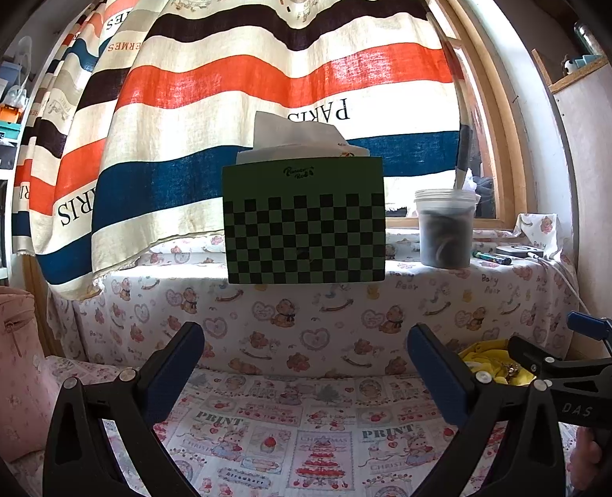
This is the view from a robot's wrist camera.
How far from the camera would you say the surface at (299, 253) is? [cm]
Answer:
Somewhere near 25.0 cm.
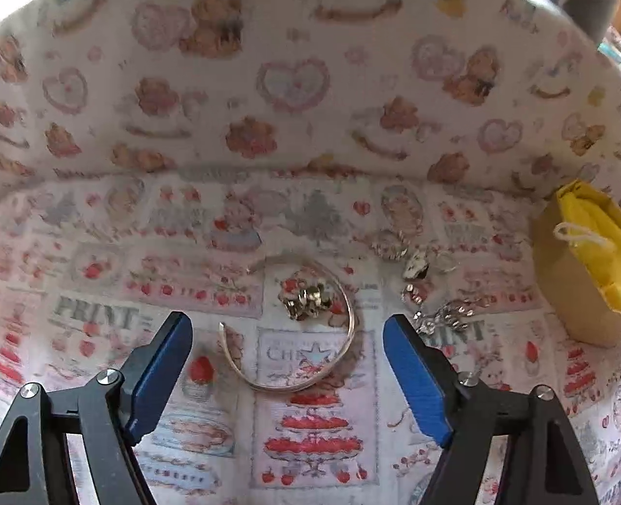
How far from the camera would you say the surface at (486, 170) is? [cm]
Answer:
Somewhere near 18.1 cm.
